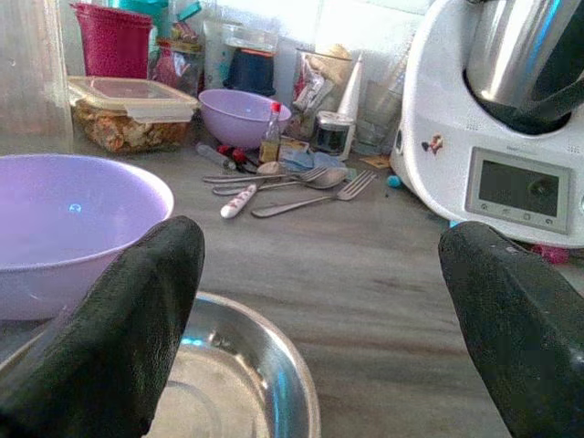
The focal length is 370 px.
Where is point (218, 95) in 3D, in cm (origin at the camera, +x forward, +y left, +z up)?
(58.0, 11.4, 18.6)

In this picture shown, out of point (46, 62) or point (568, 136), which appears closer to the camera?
point (46, 62)

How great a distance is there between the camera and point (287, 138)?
0.61 m

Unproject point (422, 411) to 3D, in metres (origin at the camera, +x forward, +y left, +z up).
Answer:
(0.209, -0.075, -0.113)

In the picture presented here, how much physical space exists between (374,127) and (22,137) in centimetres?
51.6

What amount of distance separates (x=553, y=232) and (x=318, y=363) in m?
0.34

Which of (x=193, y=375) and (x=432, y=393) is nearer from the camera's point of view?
(x=193, y=375)

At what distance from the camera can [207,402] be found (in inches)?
6.85

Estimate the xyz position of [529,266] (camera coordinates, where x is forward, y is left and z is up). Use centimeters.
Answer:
(7.2, -4.7, -1.0)

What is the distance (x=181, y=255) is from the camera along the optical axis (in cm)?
8.4

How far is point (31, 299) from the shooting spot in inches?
6.82

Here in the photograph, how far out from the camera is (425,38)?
1.590 feet

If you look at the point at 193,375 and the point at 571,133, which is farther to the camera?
the point at 571,133

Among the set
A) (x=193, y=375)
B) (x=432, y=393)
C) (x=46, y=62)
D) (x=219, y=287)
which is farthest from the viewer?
(x=46, y=62)

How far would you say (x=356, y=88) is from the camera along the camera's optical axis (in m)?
0.62

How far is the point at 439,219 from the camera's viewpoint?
0.47m

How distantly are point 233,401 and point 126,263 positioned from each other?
0.13m

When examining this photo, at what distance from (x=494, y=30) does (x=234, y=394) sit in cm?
50.8

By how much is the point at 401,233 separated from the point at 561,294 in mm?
357

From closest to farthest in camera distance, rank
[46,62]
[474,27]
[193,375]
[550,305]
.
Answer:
1. [550,305]
2. [193,375]
3. [46,62]
4. [474,27]

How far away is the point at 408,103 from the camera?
46.4 cm

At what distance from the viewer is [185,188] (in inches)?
16.11

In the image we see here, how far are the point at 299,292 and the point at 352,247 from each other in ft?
0.32
